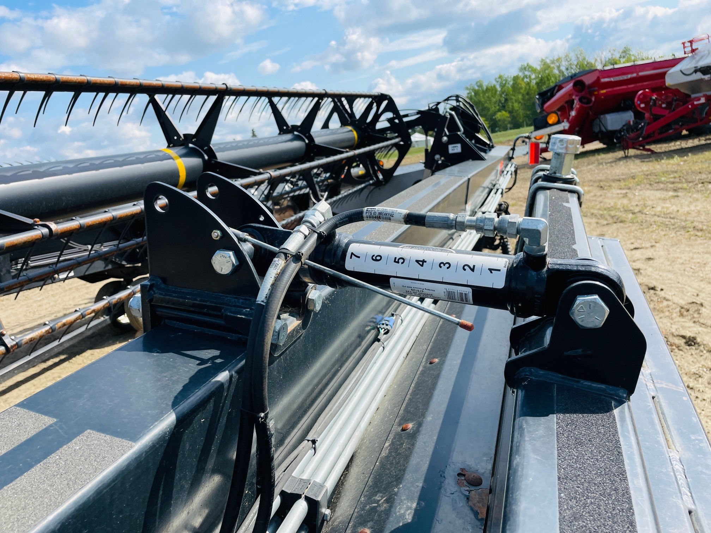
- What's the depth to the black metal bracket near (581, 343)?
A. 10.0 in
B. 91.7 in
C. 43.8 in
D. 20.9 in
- D
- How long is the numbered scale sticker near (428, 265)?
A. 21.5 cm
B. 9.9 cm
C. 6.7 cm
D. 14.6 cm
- D
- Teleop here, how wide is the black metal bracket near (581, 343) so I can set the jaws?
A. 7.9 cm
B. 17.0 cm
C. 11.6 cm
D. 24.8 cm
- C
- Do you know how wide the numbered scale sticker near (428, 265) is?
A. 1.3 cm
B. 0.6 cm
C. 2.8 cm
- C
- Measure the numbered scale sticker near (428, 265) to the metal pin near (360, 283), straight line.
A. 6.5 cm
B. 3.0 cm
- A
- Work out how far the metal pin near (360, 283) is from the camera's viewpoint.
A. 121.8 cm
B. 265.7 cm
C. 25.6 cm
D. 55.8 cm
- D
